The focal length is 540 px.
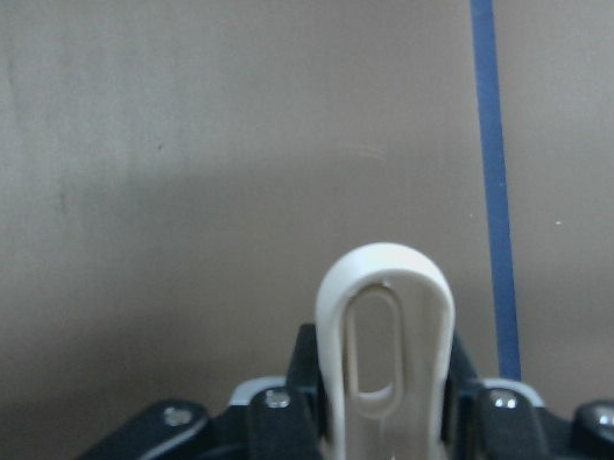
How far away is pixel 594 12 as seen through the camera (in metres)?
0.22

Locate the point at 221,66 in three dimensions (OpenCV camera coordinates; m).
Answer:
(-0.033, -0.063, 0.212)

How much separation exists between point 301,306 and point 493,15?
14.3 cm

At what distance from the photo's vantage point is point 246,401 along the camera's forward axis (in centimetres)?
11.6

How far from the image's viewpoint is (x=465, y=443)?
4.62 inches

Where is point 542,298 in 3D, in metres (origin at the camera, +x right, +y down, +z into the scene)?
(0.099, 0.029, 0.221)

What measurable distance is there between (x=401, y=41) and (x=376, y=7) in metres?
0.02

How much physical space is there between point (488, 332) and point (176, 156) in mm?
145

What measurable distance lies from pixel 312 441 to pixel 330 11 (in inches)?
6.81

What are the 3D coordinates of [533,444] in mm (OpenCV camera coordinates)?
(38, 36, 89)

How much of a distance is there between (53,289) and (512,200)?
0.18 metres

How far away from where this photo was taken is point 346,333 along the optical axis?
5.35 inches

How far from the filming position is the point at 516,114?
0.22 m

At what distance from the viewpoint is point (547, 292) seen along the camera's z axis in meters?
0.22

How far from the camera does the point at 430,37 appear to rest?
217mm

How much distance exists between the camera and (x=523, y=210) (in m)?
0.22

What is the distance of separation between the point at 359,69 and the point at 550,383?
153 mm

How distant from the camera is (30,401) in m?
0.21
